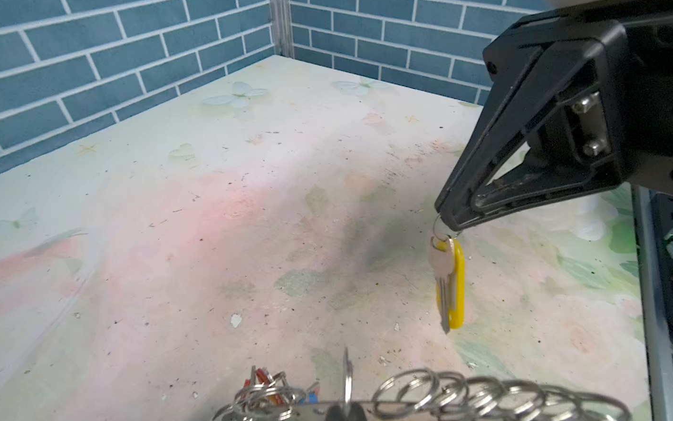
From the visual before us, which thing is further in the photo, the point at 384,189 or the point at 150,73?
the point at 150,73

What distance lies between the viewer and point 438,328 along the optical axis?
0.265m

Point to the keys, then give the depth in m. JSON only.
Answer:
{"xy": [451, 281], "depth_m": 0.142}

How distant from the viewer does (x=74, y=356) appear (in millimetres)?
249

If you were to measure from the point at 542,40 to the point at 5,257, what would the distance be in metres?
0.468

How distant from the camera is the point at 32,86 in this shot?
449mm

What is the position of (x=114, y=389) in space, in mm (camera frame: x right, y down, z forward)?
(-163, 123, 230)

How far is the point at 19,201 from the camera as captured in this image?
0.387 metres

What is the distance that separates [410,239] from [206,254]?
8.36 inches

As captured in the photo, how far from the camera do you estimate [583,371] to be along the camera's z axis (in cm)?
23.8

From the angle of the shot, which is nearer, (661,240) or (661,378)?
(661,378)

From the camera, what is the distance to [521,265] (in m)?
0.315

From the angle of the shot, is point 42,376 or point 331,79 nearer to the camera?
point 42,376

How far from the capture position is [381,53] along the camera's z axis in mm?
709

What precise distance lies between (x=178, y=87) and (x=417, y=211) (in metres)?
0.521

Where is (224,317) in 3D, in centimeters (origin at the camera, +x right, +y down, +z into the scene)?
(-9.7, 8.7, 27.4)

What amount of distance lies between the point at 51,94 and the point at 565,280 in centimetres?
68.1

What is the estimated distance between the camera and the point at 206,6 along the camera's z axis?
63.6 cm
